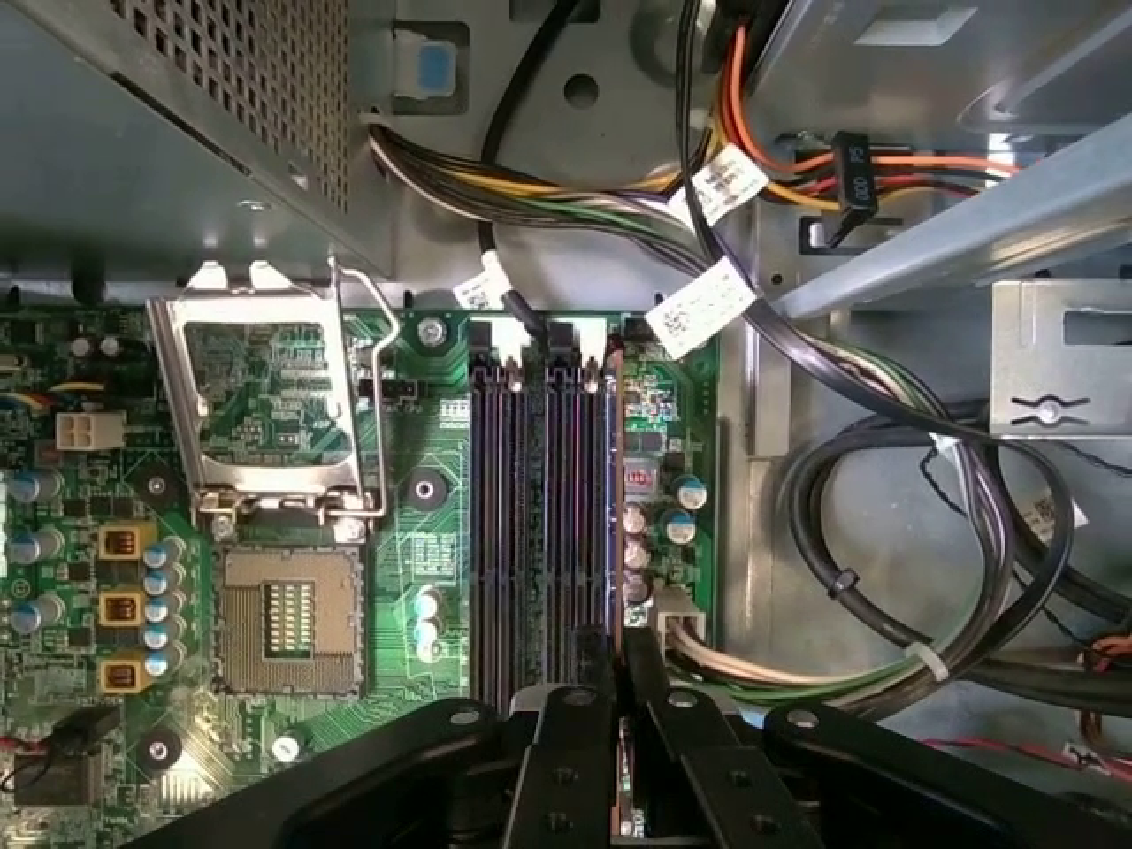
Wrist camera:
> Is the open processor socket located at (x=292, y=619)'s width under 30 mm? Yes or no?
No.
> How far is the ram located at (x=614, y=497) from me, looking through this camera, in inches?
7.3
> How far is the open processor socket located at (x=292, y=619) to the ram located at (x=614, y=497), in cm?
9.6
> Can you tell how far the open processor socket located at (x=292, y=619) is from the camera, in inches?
7.6
